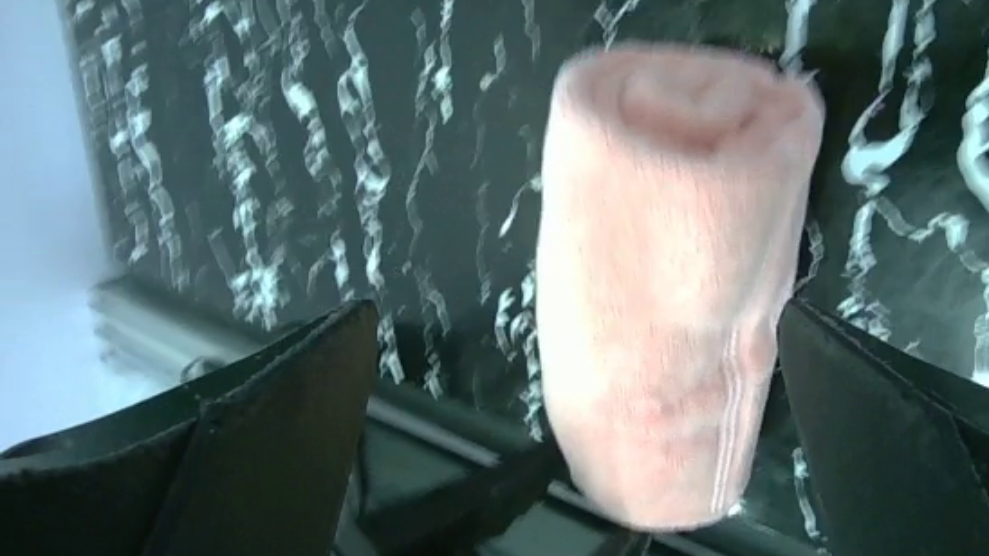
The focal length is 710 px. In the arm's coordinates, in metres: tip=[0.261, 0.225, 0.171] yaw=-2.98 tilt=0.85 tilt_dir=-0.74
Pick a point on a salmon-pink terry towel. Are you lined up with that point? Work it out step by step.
Salmon-pink terry towel: pixel (679, 156)
Going straight down, the gripper lands at: (707, 251)
Error right in the image ≈ -0.009 m
Error up in the image ≈ 0.026 m
Image right, in the arm's axes = (cos(yaw), sin(yaw)) = (cos(-2.98), sin(-2.98)) = (-0.987, -0.161)
Image up, in the arm's axes = (-sin(yaw), cos(yaw)) = (0.161, -0.987)
Move = error right * image right + error up * image up = -0.009 * (-0.987, -0.161) + 0.026 * (0.161, -0.987) = (0.013, -0.024) m
Target = tip + move = (0.261, 0.225) + (0.013, -0.024) = (0.274, 0.201) m
Distance to move = sqrt(0.013^2 + (-0.024)^2) = 0.027 m
Lined up (within 0.02 m)? 0.027 >= 0.02, so no
